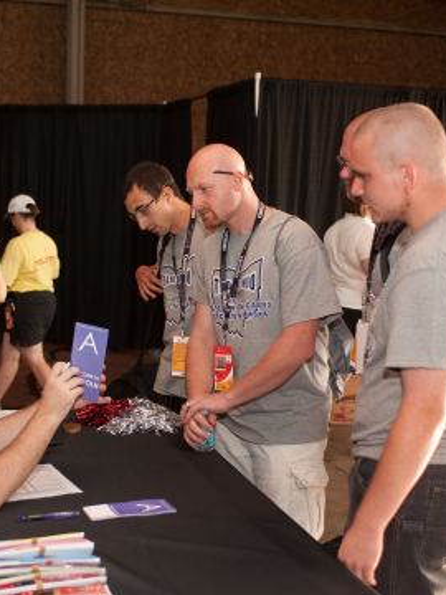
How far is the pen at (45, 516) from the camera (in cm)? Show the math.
Edge pixels: (18, 519), (80, 513)
Physical span across the line of sight ≈ 13.9 cm
Apparent span = √((80 − 18)² + (519 − 513)²) = 62 px
Focal length ≈ 950 px
Distance = focal length × physical span / apparent span = 950 × 13.9 / 62 = 213.0 cm
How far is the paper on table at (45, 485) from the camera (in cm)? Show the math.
Edge pixels: (8, 500), (81, 491)
Physical span across the line of sight ≈ 18.2 cm
Apparent span = √((81 − 8)² + (500 − 491)²) = 74 px
Distance = focal length × physical span / apparent span = 950 × 18.2 / 74 = 233.6 cm
